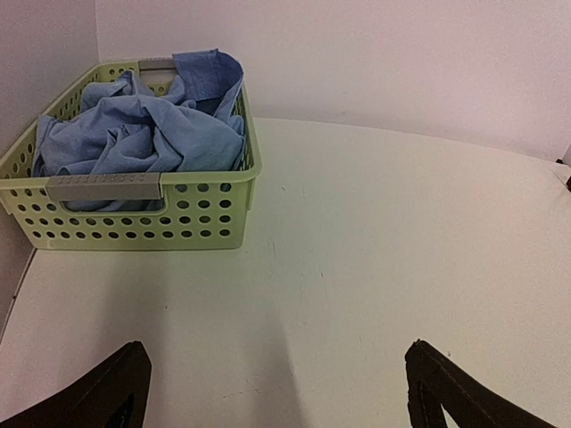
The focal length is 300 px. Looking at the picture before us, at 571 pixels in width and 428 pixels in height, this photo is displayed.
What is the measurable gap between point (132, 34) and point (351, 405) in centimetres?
48.2

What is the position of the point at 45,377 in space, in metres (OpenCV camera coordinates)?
(-0.154, 0.112, 0.139)

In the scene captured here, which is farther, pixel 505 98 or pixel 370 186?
pixel 505 98

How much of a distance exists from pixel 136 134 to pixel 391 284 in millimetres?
234

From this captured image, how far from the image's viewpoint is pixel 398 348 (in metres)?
0.192

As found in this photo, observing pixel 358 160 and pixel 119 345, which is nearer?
pixel 119 345

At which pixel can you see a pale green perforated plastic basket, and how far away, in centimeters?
[134,234], 21.7 centimeters

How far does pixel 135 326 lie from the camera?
185mm

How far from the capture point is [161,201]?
204mm

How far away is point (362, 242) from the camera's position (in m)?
0.269

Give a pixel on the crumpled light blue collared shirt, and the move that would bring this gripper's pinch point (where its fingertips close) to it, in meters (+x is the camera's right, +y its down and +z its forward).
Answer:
[143,125], offset (-0.102, -0.117, 0.120)

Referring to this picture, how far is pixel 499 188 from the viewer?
1.281 feet

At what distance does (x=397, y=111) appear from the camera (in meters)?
0.488

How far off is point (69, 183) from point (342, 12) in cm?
40.2

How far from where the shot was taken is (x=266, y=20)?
14.41 inches

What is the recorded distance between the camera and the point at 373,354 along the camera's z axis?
18.8cm

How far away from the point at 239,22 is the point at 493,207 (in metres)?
0.432

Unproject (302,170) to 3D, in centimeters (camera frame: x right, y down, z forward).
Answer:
(2.9, -4.4, 35.0)

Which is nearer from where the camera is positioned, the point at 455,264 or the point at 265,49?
the point at 455,264
